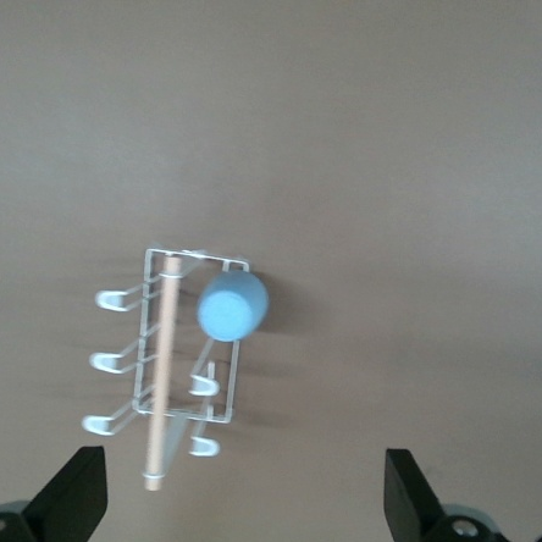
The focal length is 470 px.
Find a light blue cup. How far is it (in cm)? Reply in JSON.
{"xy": [234, 302], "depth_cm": 47.8}
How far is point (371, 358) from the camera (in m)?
0.657
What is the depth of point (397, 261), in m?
0.633
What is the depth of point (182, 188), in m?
0.618
